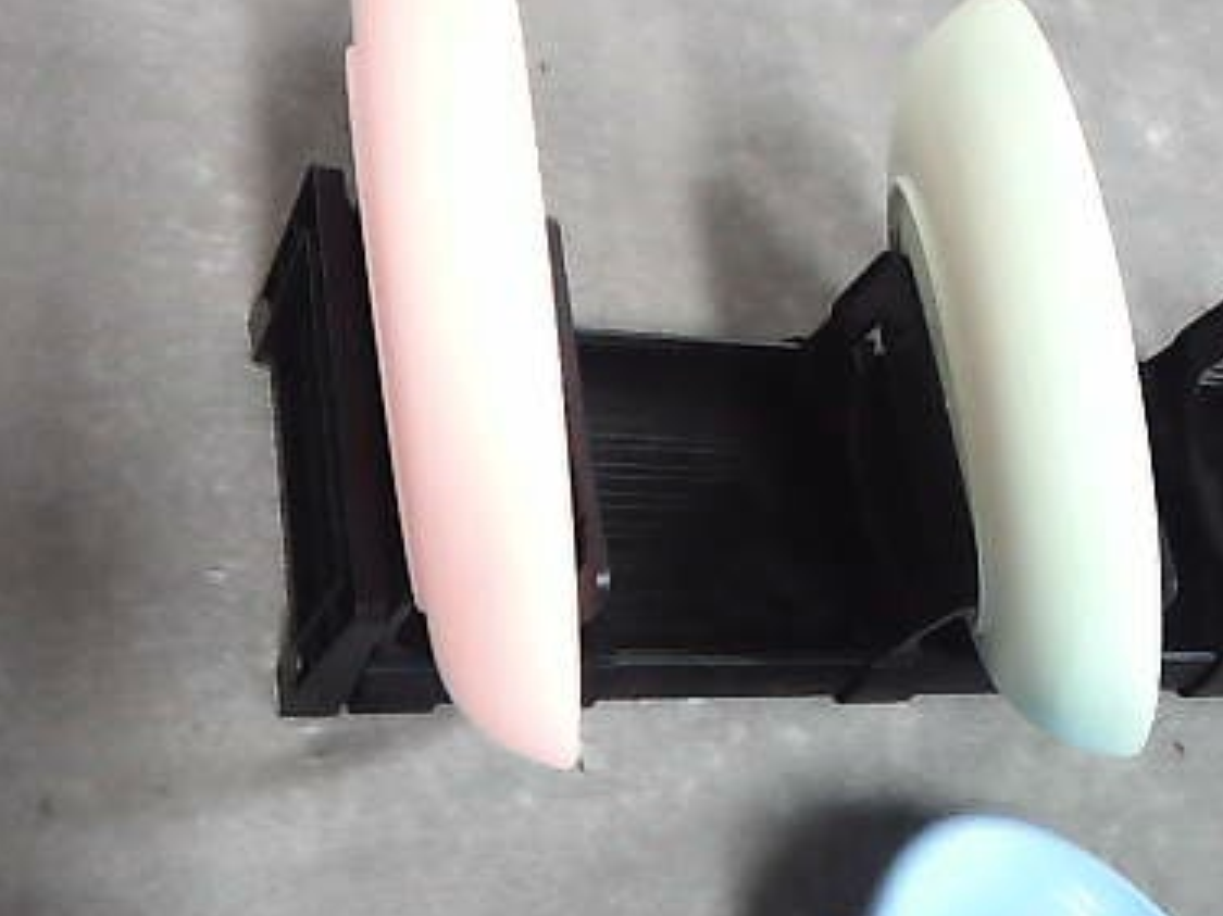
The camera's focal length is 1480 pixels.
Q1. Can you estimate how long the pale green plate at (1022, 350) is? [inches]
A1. approximately 6.9 in

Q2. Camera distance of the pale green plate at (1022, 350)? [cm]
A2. approximately 31.2 cm

